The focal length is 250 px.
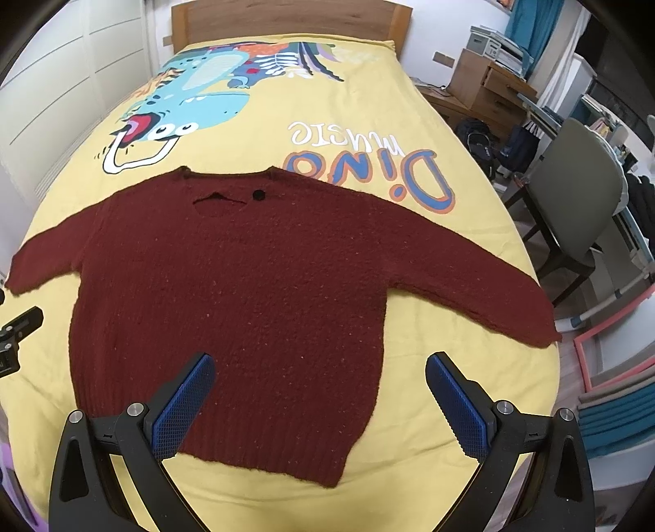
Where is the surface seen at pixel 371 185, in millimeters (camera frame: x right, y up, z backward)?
(91, 174, -439)

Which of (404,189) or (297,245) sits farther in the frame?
(404,189)

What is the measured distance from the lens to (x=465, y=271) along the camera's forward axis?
0.366 m

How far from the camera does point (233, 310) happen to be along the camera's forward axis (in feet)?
0.992

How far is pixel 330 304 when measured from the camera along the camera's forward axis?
1.049ft

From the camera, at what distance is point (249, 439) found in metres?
0.237

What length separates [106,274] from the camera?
11.54 inches

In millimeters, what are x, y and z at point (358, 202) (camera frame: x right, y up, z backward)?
(58, 127, -397)

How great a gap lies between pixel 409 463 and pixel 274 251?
0.336 metres

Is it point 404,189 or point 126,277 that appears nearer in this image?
point 126,277

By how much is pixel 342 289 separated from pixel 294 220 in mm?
129

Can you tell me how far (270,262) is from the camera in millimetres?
336

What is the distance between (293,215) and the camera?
376 mm

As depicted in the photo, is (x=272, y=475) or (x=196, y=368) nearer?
(x=196, y=368)

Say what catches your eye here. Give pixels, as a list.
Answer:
- wooden desk [487, 90]
- chair [581, 204]

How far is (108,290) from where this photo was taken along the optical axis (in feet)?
0.933

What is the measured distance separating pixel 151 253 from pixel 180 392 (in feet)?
1.094

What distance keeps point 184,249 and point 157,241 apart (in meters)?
0.056
